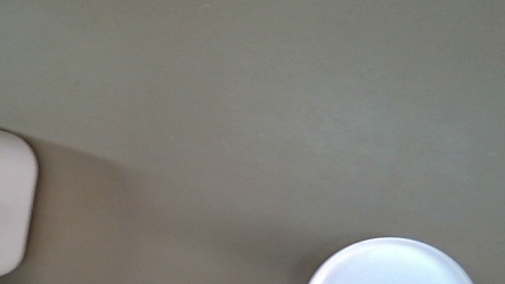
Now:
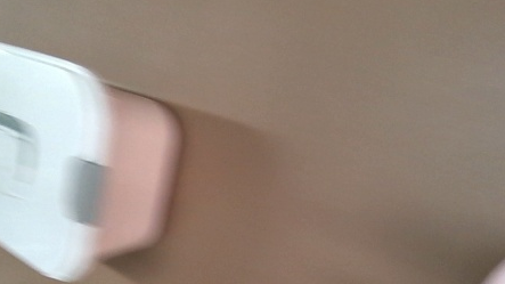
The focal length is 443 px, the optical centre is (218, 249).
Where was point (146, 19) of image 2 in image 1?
[4, 59]
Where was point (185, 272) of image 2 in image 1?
out of view
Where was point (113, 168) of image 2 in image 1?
out of view
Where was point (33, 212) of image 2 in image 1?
out of view
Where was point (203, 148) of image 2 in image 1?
[69, 182]
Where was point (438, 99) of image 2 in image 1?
[261, 150]
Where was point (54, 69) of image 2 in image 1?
out of view
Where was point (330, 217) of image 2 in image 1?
[186, 240]
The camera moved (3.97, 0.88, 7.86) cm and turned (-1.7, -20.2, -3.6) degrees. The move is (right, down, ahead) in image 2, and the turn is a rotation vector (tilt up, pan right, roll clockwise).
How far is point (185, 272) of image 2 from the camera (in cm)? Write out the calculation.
Match in image 1: out of view, so can't triangulate
Estimated depth ≈ 58.0 cm
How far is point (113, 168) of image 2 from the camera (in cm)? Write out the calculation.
Match in image 1: out of view, so can't triangulate
Estimated depth ≈ 48.5 cm
